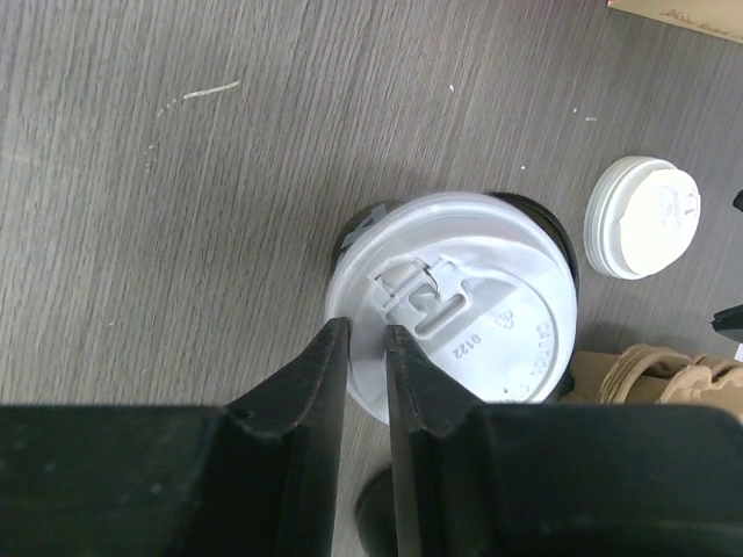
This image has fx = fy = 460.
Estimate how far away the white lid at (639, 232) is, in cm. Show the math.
Actual span ≈ 8.6 cm
Edges: (631, 278), (653, 158)
Span in the image = √((653 − 631)² + (278 − 158)²) = 122 px
Depth = focal length × actual span / span in the image = 460 × 8.6 / 122 = 32.4 cm
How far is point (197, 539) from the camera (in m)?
0.034
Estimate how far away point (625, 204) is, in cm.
30.6
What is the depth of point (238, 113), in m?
0.196
